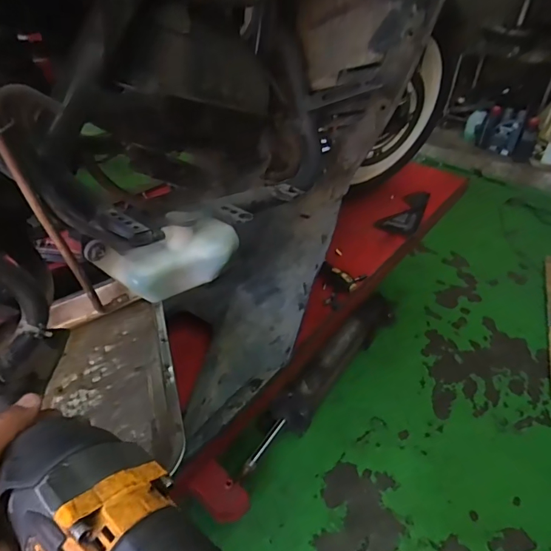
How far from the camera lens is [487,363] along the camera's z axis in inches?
49.66

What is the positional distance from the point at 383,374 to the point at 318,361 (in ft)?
0.796

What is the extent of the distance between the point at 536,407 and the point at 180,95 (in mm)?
1185

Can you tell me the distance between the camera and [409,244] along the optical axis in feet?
3.141

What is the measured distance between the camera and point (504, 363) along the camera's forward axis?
4.104ft

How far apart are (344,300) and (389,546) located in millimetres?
515

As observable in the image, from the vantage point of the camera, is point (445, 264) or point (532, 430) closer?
point (532, 430)

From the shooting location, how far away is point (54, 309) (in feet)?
2.193

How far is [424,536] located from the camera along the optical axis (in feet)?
2.899

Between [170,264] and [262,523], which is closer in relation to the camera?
[170,264]

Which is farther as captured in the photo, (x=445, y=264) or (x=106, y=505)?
(x=445, y=264)

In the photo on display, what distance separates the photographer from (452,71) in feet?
6.714

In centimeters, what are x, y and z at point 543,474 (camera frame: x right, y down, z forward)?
(64.0, 47.6, 103.0)

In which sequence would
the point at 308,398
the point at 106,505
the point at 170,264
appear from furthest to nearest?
the point at 308,398, the point at 170,264, the point at 106,505

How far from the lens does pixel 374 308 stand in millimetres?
1293

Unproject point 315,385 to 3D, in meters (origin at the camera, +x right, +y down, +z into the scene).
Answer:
(0.096, 0.262, 1.026)

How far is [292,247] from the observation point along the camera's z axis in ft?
2.444

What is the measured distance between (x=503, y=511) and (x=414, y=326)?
0.537 m

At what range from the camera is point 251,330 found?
645mm

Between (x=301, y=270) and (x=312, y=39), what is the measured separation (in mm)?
363

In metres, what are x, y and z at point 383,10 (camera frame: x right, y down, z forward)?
(0.161, -0.394, 0.641)

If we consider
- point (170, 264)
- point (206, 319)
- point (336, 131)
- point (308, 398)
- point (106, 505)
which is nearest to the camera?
point (106, 505)

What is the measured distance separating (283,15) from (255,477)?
886 mm
